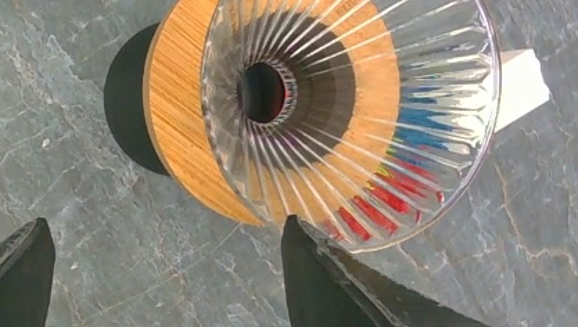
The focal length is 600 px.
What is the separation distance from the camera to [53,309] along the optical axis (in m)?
0.33

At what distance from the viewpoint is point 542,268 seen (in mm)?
490

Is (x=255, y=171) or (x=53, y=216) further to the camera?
(x=53, y=216)

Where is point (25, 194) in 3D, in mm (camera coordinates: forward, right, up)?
(316, -147, -18)

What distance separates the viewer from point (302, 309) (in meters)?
0.13

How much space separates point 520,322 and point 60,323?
0.34 m

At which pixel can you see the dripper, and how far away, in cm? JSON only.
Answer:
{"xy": [351, 81], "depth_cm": 23.4}

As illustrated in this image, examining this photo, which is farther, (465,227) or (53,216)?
(465,227)

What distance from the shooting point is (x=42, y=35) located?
31.4cm

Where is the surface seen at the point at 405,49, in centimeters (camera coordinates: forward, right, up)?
(22.2, 4.0, 4.0)

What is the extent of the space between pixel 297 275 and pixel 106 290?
239mm

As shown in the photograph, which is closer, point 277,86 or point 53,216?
point 277,86

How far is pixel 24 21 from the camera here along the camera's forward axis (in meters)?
0.31

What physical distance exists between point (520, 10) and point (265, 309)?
0.908 ft

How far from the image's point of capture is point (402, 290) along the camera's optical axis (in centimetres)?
10.6

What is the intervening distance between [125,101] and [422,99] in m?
0.17

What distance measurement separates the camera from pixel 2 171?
30.9 cm

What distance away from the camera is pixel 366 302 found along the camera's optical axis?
0.312 ft
